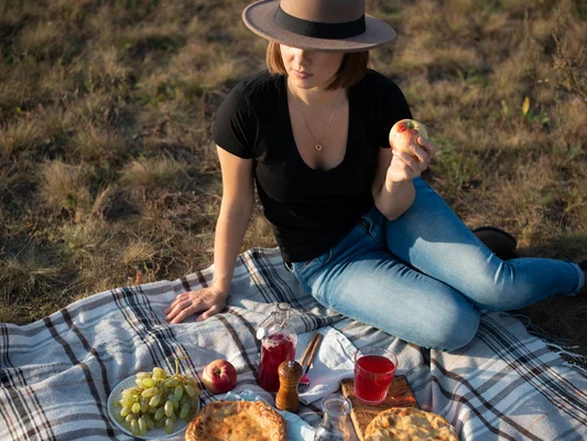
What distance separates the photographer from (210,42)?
277 inches

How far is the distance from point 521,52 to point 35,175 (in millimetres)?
4904

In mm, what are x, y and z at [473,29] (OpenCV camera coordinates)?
(2042, -2173, 7405)

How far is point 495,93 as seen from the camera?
627cm

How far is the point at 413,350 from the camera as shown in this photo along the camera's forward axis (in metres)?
3.44

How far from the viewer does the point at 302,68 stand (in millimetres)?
2969

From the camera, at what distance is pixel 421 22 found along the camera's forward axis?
7.43 metres

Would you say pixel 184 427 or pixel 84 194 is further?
pixel 84 194

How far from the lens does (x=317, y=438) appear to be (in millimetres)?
2711

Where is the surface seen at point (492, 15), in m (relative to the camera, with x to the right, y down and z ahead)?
(2.31, -2.37, 7.55)

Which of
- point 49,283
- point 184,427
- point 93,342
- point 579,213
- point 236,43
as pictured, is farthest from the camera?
point 236,43

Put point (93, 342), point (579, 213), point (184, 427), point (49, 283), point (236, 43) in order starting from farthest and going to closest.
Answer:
point (236, 43) → point (579, 213) → point (49, 283) → point (93, 342) → point (184, 427)

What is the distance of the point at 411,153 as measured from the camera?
120 inches

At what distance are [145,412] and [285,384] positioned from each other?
62 centimetres

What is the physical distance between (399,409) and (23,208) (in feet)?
10.2

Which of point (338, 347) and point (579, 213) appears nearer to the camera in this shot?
point (338, 347)

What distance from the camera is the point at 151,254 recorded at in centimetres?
429

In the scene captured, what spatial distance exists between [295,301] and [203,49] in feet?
12.3

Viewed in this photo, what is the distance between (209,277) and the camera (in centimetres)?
397

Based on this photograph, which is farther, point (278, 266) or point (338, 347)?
point (278, 266)

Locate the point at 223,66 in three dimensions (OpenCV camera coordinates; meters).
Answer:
(-0.69, -1.50, 6.35)

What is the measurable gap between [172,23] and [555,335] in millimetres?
5333

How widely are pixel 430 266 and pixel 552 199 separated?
197cm
